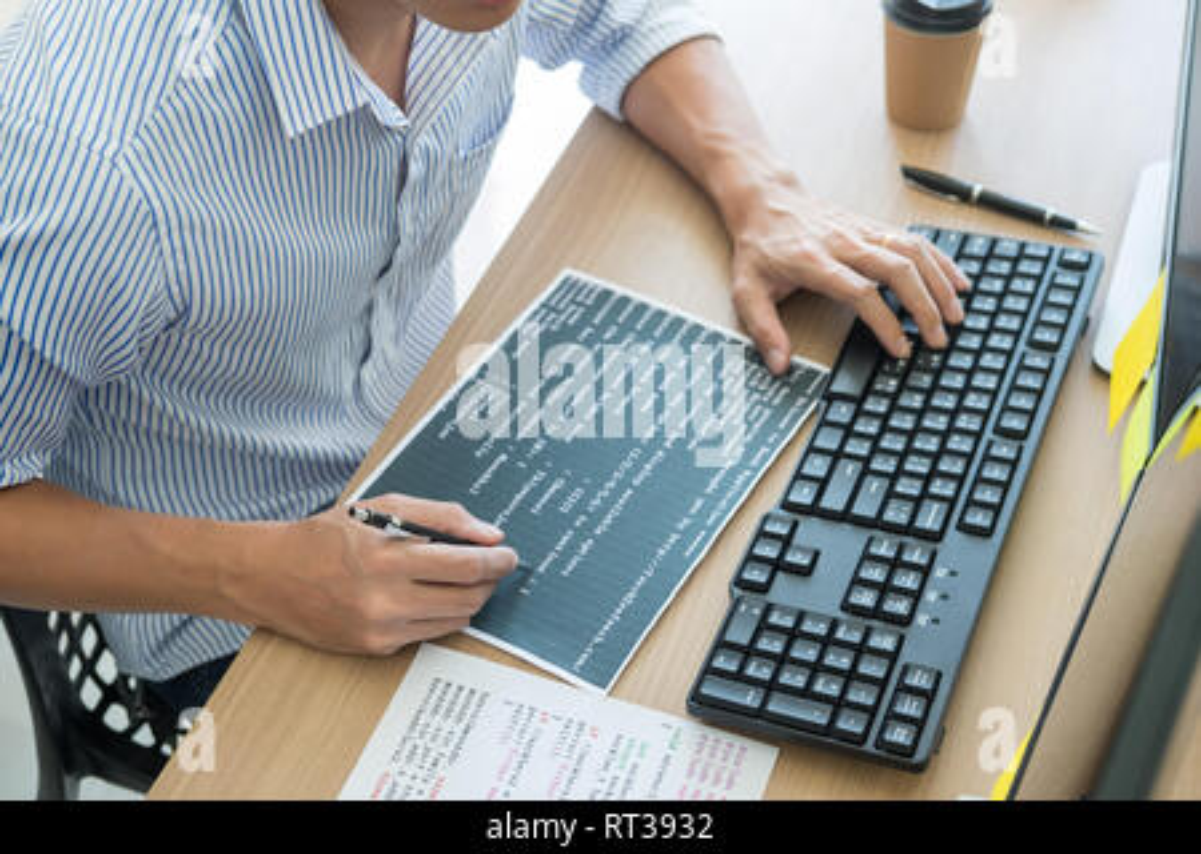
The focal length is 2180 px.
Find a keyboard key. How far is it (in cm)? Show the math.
Location: (855, 366)
Endpoints: (842, 398), (866, 329)
Apparent size = √((866 - 842)² + (398 - 329)²) = 73 px
True size ≈ 5.2 cm
Depth = focal length · true size / apparent size = 2180 · 5.2 / 73 = 155.3 cm
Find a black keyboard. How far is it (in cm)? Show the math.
Location: (898, 516)
Endpoints: (780, 735), (1042, 244)
Apparent size = √((1042 - 780)² + (735 - 244)²) = 557 px
True size ≈ 36.3 cm
Depth = focal length · true size / apparent size = 2180 · 36.3 / 557 = 142.1 cm
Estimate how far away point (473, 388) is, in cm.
154.0
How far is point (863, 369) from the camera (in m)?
1.532
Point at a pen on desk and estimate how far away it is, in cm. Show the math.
Location: (994, 201)
Endpoints: (903, 172), (1098, 233)
Apparent size = √((1098 - 903)² + (233 - 172)²) = 204 px
True size ≈ 15.6 cm
Depth = focal length · true size / apparent size = 2180 · 15.6 / 204 = 166.7 cm
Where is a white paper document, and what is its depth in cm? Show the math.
Location: (543, 745)
Endpoints: (377, 729), (772, 767)
Apparent size = √((772 - 377)² + (767 - 729)²) = 397 px
True size ≈ 24.5 cm
Depth = focal length · true size / apparent size = 2180 · 24.5 / 397 = 134.5 cm
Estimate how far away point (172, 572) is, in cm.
143.6
